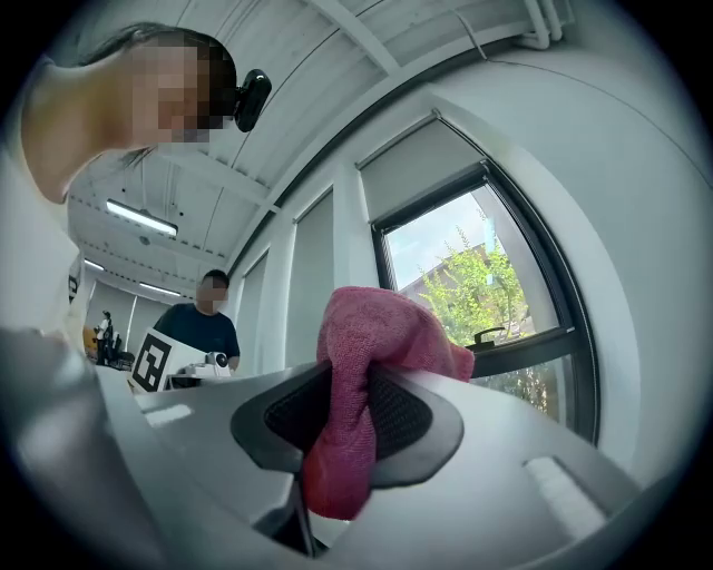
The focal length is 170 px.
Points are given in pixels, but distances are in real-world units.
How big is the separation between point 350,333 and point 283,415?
5.7cm

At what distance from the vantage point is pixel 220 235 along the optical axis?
218.8 centimetres

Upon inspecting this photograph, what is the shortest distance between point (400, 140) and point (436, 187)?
2.056 feet

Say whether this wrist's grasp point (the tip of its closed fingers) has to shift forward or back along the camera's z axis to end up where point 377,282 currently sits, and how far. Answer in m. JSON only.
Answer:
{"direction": "forward", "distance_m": 0.737}

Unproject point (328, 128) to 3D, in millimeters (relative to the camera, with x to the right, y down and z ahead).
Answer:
(-220, -1190, 1026)

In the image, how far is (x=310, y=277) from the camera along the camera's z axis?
4.061 feet

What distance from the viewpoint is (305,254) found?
1386 mm

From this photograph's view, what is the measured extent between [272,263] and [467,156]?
1671 mm

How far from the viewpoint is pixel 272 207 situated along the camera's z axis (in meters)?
1.699

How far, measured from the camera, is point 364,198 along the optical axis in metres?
1.090

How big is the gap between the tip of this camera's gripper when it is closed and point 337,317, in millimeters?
30

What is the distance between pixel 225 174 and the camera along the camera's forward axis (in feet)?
4.292

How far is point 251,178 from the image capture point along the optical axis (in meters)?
1.499

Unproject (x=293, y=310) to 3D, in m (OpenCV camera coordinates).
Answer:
(-0.496, 0.223, 1.270)

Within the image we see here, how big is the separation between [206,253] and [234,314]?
4.249 feet

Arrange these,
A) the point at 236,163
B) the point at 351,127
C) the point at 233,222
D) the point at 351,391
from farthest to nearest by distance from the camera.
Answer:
the point at 233,222 → the point at 236,163 → the point at 351,127 → the point at 351,391

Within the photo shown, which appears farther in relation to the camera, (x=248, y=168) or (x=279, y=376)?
(x=248, y=168)

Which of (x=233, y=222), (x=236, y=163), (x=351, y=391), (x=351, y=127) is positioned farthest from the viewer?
(x=233, y=222)

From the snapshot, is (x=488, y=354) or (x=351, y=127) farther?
(x=351, y=127)

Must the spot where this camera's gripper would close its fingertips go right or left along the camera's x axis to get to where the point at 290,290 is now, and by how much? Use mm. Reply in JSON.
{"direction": "left", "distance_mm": 564}

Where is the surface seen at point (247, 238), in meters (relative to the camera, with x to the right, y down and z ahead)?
(-1.546, -0.615, 2.116)

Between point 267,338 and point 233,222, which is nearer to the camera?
point 267,338

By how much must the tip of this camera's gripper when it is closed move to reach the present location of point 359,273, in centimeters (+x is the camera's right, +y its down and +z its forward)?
(1.9, -9.1, 62.4)

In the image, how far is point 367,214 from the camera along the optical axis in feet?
3.369

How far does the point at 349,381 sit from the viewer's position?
0.094 metres

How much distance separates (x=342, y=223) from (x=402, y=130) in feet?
3.037

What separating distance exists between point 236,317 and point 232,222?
1540 mm
